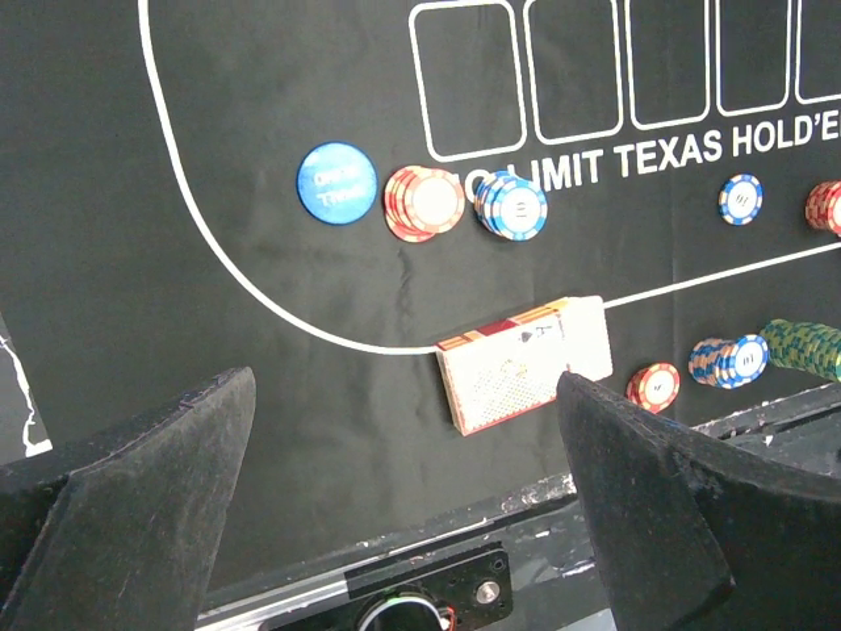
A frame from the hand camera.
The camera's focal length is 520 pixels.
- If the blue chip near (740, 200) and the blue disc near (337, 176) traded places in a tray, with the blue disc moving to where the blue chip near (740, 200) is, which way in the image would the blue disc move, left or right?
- Right.
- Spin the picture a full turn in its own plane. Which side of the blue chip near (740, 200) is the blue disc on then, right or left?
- Left.
